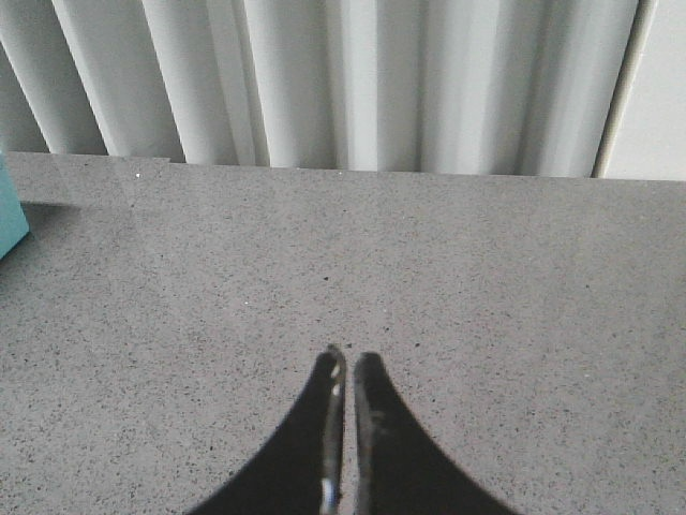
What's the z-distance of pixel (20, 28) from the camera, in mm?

I'd estimate 678mm.

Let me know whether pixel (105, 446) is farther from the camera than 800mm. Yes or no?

no

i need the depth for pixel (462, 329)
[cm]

I'd say 47.1cm.

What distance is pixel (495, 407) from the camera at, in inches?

Roughly 16.1in from the viewpoint.

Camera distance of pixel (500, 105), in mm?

Pixel (500, 105) sits about 626mm away.

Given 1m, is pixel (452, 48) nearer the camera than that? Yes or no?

yes

